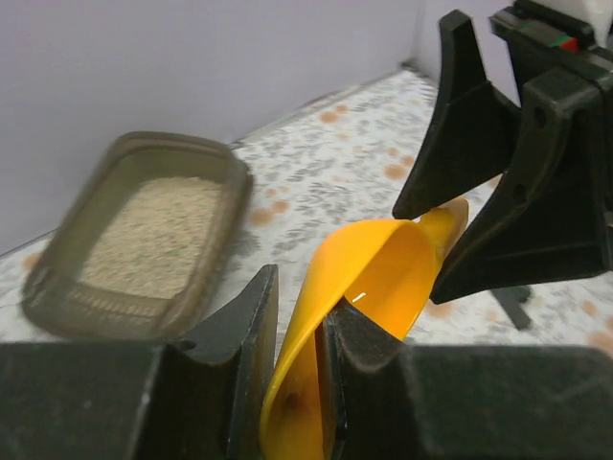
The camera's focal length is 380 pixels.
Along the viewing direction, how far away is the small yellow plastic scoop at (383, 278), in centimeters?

18.2 cm

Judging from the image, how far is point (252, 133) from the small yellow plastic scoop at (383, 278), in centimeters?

66.1 cm

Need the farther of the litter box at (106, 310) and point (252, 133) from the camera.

Point (252, 133)

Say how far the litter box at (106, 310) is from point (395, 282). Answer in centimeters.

42.7 cm

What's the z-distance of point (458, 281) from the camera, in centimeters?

19.2 cm

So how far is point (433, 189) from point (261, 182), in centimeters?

50.4 cm

